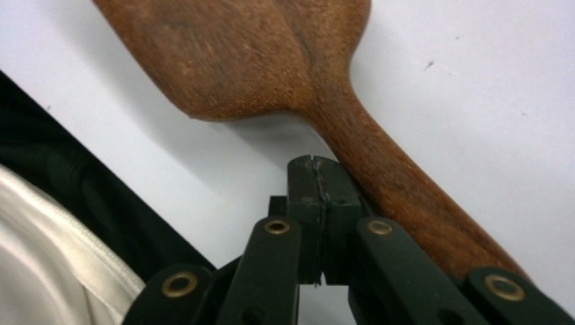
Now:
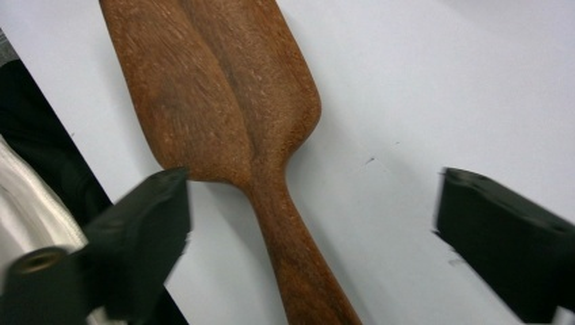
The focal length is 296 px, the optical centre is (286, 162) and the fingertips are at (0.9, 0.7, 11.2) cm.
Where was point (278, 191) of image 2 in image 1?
[352, 103]
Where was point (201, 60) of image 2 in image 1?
out of view
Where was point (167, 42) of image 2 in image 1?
out of view
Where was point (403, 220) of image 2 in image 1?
[488, 125]
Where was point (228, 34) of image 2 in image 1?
out of view
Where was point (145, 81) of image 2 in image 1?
[130, 1]
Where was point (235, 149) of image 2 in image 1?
[283, 60]
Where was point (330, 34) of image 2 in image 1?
out of view
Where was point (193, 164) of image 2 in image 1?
[231, 95]
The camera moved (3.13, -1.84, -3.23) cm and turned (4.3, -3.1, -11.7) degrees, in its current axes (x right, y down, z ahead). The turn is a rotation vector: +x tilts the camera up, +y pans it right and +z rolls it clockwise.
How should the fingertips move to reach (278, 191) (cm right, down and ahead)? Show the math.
Same point in image 1: (352, 103)
Lens distortion: small
Without the rotation = (352, 103) rotated by (-4.3, 3.1, 11.7) degrees = (377, 141)
Parallax in x = 377 - 278 = 99 px
Pixels from centre = 377 - 286 = 91 px
Depth = (focal length * move right - pixels from centre * move ahead) / parallax = (296 * 3.13 - 91 * (-3.23)) / 99 = (926.48 - (-293.93)) / 99 = 1220.41 / 99 = 12.3 cm
Right of the camera = (x - centre x) * depth / focal length = (278 - 286) * 12.3 / 296 = -0.3 cm
Down from the camera = (y - centre y) * depth / focal length = (191 - 162) * 12.3 / 296 = 1.2 cm
Offset = (right, down, depth) - fingertips = (-0.3, 1.2, 12.3) - (0.9, 0.7, 11.2) = (-1.2, 0.5, 1.1) cm
Would the fingertips close on that exact spot? maybe
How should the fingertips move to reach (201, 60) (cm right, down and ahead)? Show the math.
Same point in image 1: out of view, so can't triangulate
Estimated depth ≈ 13.3 cm
Right of the camera = (x - centre x) * depth / focal length = (201 - 286) * 13.3 / 296 = -3.8 cm
Down from the camera = (y - centre y) * depth / focal length = (60 - 162) * 13.3 / 296 = -4.6 cm
Offset = (right, down, depth) - fingertips = (-3.8, -4.6, 13.3) - (0.9, 0.7, 11.2) = (-4.7, -5.3, 2.1) cm
Would the fingertips close on that exact spot? no
